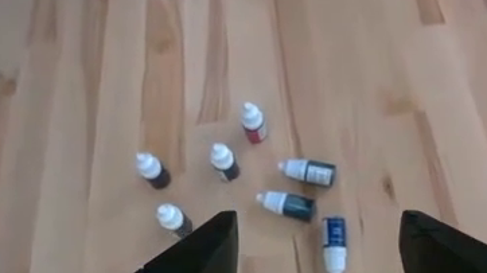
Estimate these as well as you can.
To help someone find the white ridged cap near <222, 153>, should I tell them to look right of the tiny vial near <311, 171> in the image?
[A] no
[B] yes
A
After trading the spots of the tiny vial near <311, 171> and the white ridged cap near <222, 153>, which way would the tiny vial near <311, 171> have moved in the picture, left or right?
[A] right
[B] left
B
